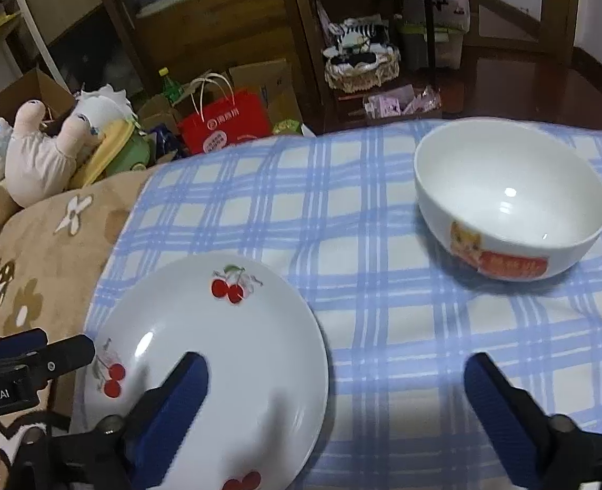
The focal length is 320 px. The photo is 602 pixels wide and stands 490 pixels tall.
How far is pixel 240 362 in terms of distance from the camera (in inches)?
8.16

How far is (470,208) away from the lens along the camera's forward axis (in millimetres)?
213

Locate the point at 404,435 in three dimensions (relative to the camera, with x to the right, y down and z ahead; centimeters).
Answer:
(5.4, 10.4, 14.8)

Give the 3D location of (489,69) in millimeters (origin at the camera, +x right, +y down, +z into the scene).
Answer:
(889, -887, 1226)

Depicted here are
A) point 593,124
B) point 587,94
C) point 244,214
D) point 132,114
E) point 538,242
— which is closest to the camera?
point 538,242

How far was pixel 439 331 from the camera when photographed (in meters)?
0.171

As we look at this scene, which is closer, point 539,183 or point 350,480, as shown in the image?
point 350,480

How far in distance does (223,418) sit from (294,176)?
21.2 centimetres

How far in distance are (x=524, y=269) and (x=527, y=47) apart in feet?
6.590

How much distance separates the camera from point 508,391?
7.2 centimetres

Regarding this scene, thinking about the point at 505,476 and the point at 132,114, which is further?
the point at 132,114

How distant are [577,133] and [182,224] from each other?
0.409 metres

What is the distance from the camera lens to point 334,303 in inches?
8.41

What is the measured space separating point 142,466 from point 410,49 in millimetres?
1470

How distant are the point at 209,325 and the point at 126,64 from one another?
1.554 m

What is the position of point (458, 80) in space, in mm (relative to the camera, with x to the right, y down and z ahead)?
(644, -711, 1133)

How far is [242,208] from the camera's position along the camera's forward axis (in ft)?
0.966

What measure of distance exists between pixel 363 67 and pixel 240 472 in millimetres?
1095

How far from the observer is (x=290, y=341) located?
19.5cm

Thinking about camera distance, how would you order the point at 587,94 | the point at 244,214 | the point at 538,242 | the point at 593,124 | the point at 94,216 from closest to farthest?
the point at 538,242 → the point at 244,214 → the point at 94,216 → the point at 593,124 → the point at 587,94

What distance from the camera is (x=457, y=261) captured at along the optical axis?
201 mm

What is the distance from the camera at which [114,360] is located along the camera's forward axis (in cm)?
21.5
